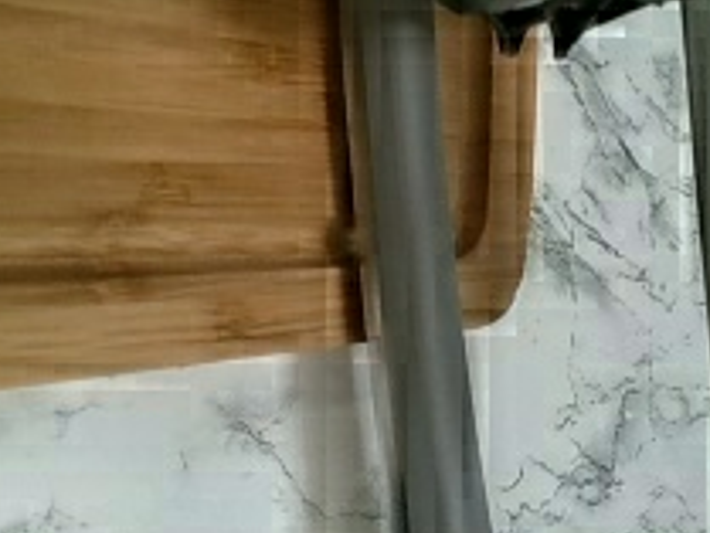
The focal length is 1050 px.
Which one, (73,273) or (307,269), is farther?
(307,269)

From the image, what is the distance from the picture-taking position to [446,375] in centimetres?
18.1

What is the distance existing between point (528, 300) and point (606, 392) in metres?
0.04

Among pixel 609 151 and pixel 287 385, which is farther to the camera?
pixel 609 151

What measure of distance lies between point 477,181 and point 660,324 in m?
0.11

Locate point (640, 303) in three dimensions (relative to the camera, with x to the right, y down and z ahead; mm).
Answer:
(80, 10, 293)

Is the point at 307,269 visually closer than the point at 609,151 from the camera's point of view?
Yes

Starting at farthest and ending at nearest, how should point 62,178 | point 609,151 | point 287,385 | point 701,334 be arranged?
point 701,334, point 609,151, point 287,385, point 62,178

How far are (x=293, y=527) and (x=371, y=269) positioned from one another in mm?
56

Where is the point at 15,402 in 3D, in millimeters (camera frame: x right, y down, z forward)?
(-54, 22, 169)

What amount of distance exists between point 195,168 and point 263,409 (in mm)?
54

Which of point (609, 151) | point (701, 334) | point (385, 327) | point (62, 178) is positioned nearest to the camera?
point (62, 178)

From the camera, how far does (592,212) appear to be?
0.28 metres

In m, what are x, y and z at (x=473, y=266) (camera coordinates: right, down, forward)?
(0.024, 0.000, 0.215)

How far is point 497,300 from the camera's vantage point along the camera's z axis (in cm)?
21.7

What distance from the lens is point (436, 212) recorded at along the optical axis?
18.4cm

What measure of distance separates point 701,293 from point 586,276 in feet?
0.19

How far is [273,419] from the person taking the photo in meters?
0.20

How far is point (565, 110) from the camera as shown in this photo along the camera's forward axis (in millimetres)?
276

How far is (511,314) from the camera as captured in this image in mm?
256

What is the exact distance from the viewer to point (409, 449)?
0.18m

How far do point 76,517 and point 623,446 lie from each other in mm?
160

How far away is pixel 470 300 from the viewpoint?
213mm
